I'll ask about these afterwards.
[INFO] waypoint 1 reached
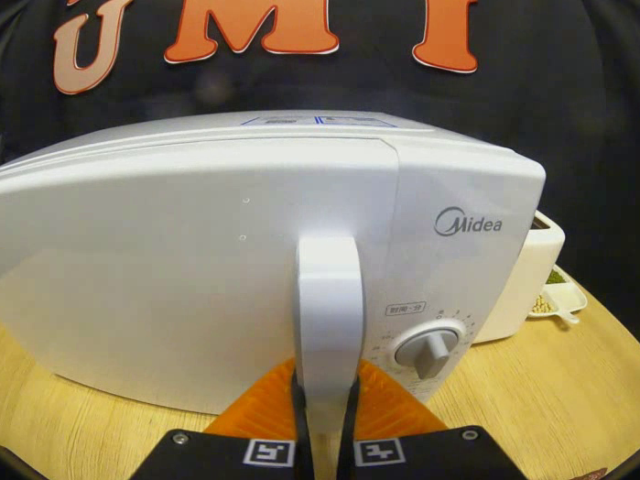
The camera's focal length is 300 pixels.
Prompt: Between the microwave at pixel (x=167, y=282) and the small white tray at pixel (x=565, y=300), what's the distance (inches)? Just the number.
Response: 19.1

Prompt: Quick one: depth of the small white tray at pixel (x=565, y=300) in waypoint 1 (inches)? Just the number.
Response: 12.8

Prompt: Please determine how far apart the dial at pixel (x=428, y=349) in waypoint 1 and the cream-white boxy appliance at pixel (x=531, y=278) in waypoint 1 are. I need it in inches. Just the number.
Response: 7.4

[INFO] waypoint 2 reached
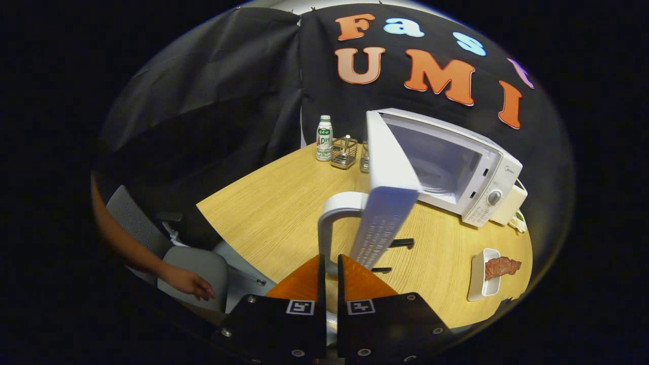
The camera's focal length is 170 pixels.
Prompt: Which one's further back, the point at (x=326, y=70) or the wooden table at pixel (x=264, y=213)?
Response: point at (x=326, y=70)

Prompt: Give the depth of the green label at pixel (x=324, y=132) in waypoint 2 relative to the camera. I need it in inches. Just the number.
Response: 22.3

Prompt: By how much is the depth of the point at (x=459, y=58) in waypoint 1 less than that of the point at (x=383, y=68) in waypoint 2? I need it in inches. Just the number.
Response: 5.3

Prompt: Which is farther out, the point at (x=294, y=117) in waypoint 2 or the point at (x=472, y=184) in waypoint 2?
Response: point at (x=294, y=117) in waypoint 2

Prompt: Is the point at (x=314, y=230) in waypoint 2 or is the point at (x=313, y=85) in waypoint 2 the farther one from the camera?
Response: point at (x=313, y=85) in waypoint 2

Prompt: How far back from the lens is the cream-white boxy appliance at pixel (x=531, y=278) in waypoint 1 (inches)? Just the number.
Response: 9.4

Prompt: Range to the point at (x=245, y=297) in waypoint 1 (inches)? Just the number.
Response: 4.6

